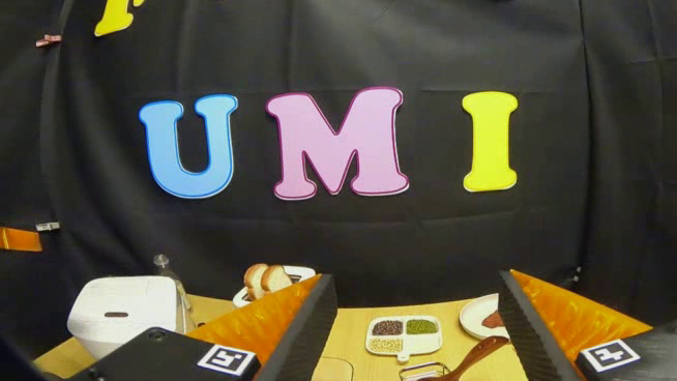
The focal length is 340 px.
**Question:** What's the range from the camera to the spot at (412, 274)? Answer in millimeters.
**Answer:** It's 891mm away.

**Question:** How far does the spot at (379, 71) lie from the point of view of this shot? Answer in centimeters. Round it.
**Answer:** Depth: 81cm.

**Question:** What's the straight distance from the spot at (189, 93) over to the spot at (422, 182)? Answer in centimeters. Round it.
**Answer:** ~70cm

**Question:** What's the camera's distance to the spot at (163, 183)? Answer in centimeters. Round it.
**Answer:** The depth is 89cm.

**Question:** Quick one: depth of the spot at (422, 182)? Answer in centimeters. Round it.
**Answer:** Looks like 84cm.

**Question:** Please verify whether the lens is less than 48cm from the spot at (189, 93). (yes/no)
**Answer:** No

